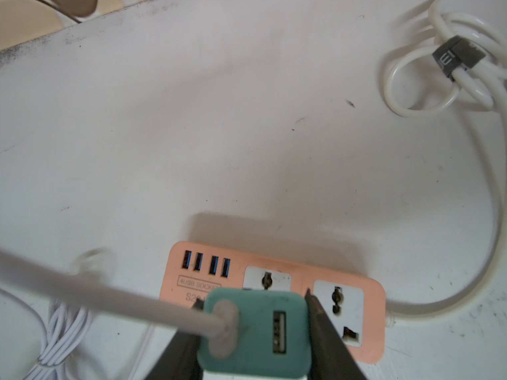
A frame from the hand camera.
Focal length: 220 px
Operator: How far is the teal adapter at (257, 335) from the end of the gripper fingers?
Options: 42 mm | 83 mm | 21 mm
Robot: 21 mm
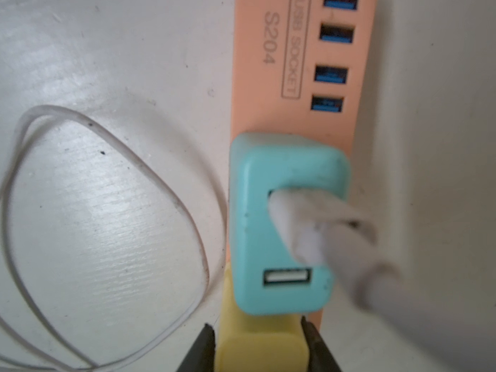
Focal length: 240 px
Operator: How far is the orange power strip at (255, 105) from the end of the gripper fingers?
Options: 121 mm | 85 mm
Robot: 85 mm
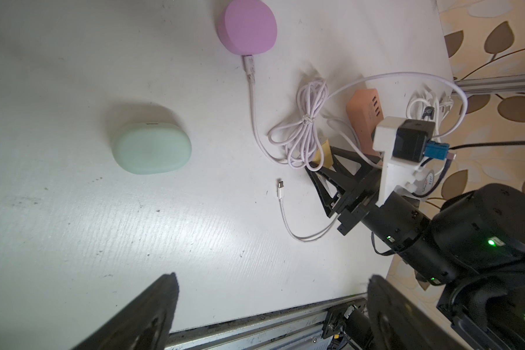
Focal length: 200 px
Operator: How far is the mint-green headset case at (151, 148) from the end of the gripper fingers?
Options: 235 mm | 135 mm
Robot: 135 mm
